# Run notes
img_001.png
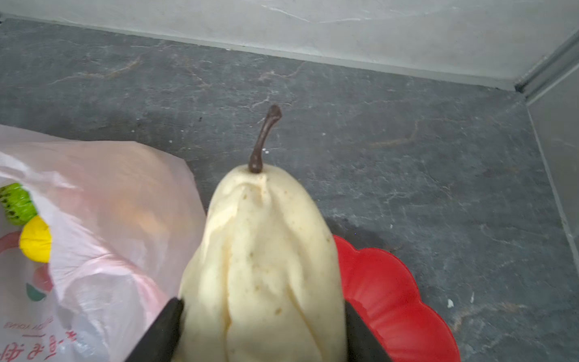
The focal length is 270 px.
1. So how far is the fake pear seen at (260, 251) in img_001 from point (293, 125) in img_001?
Roughly 16.8 in
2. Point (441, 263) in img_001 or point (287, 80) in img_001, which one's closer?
Point (441, 263) in img_001
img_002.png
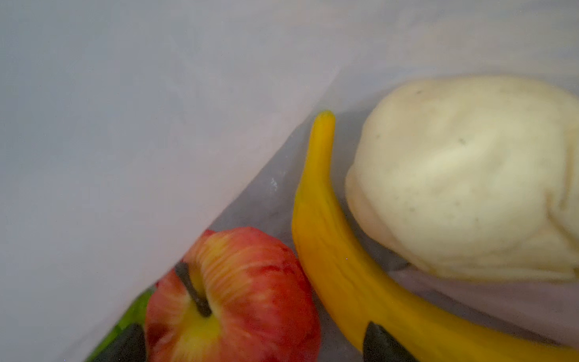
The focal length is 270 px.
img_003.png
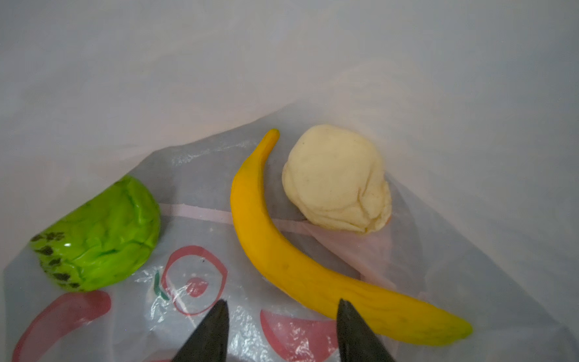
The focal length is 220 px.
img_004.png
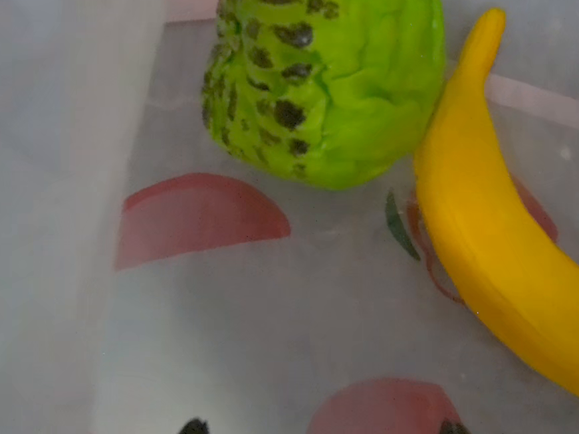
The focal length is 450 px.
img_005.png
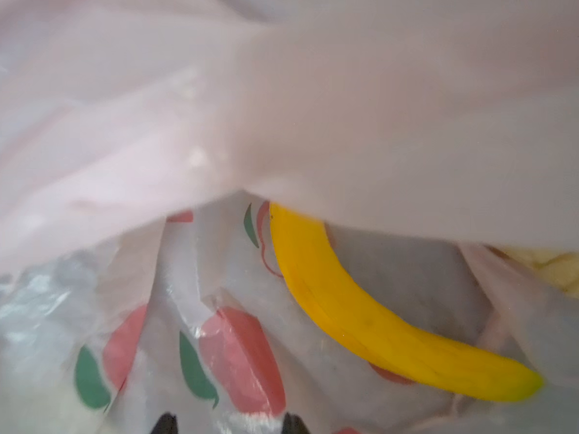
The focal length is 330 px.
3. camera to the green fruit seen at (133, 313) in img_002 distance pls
Roughly 6.0 in
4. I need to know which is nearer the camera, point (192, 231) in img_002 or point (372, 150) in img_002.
Point (372, 150) in img_002
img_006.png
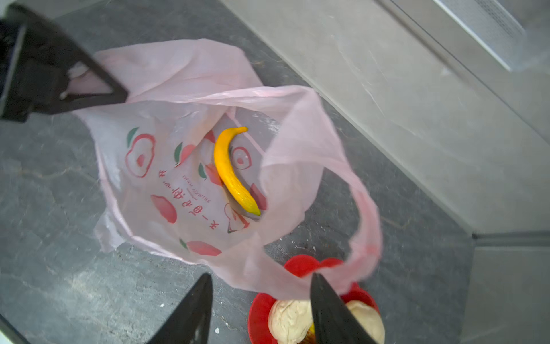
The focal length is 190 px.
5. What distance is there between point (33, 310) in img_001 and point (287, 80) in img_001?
Roughly 20.0 in
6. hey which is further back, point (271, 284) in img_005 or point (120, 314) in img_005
Point (271, 284) in img_005
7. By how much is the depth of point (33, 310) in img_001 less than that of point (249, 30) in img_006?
9.0 in
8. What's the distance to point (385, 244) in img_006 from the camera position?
Roughly 18.1 in
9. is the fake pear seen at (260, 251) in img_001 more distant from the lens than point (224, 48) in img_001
No
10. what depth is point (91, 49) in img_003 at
Roughly 9.2 in
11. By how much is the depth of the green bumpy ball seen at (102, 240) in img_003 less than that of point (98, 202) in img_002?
1.7 in
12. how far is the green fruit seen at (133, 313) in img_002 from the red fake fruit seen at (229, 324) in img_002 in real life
Roughly 4.3 in
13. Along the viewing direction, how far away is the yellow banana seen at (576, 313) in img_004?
Roughly 4.5 in
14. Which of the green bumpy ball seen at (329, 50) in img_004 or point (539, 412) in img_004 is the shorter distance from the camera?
The green bumpy ball seen at (329, 50) in img_004
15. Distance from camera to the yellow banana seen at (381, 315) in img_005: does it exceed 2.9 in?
Yes
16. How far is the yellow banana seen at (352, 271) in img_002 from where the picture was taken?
Roughly 4.6 in
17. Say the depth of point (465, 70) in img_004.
Roughly 5.4 in
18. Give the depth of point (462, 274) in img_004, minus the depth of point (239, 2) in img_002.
-3.6 in
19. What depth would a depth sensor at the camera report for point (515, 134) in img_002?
Roughly 3.3 in
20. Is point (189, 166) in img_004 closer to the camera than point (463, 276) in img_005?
Yes
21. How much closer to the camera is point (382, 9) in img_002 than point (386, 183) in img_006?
13.2 in
